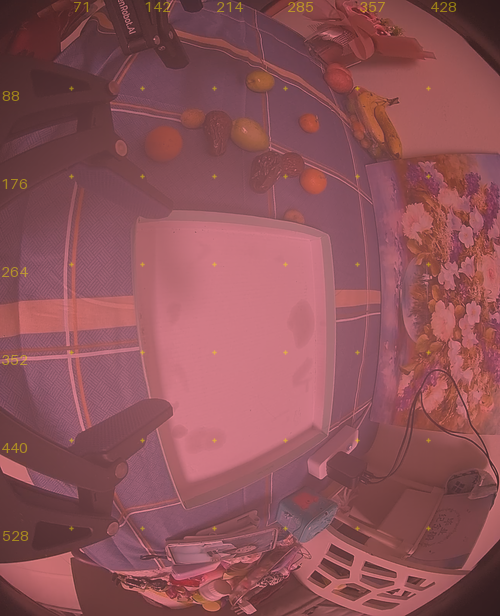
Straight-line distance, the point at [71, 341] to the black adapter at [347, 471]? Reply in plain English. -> The segment joining the point at [71, 341] and the black adapter at [347, 471] has a length of 40.8 cm.
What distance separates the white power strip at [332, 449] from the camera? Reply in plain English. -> The white power strip at [332, 449] lies at roughly 33.4 cm from the camera.
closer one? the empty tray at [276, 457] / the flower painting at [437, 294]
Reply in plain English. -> The empty tray at [276, 457] and the flower painting at [437, 294] differ in depth, and the closer of them is the empty tray.
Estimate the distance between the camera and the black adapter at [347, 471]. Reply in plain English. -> The black adapter at [347, 471] sits 27.8 cm from the camera.
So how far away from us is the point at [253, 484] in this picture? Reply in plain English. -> The estimated depth of the point at [253, 484] from the camera is 26.6 cm.
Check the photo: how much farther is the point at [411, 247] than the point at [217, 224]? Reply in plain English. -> The depth of the point at [411, 247] minus the depth of the point at [217, 224] comes out to 15.1 cm.
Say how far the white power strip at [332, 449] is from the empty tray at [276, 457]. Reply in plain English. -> The distance separating the white power strip at [332, 449] and the empty tray at [276, 457] is roughly 14.3 cm.
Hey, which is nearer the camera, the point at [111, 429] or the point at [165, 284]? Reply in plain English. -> In the depth comparison of the point at [111, 429] and the point at [165, 284], the closer one is the point at [111, 429].
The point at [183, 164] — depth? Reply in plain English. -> The depth of the point at [183, 164] is 20.1 cm.
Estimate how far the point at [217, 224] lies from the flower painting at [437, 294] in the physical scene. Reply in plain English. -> Taking depth into account, the flower painting at [437, 294] and the point at [217, 224] are 42.8 cm apart.
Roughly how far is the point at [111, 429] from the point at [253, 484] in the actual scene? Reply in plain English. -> A string stretched from the point at [111, 429] to the point at [253, 484] would measure 29.1 cm.
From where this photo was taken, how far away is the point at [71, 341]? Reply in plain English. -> The distance from the camera to the point at [71, 341] comes out to 15.5 cm.
